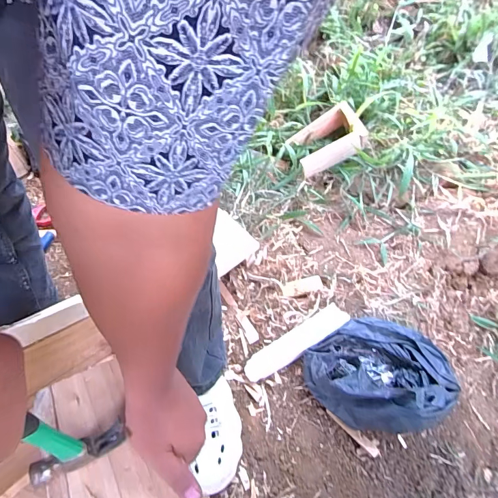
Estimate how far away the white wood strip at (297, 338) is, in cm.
80.6
